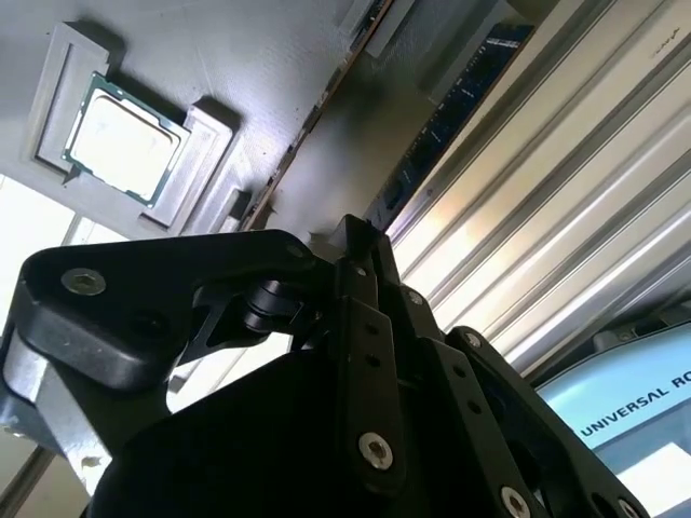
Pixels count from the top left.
Now determine: the point at <19, 419> or the ram seen at <454, 113>, which is farther from the camera? The ram seen at <454, 113>, it's more distant.
is the point at <256, 338> closer than 0.05 meters to the camera no
Compared with the point at <464, 44>, is the point at <327, 255> farther from the camera? no
Give the depth of the point at <346, 229> relative to the camera. No need to be exact. Maybe 0.15 meters.
in the picture how much farther away the point at <433, 367> is than the point at <104, 457>
No need to be exact. 0.03 meters, approximately.
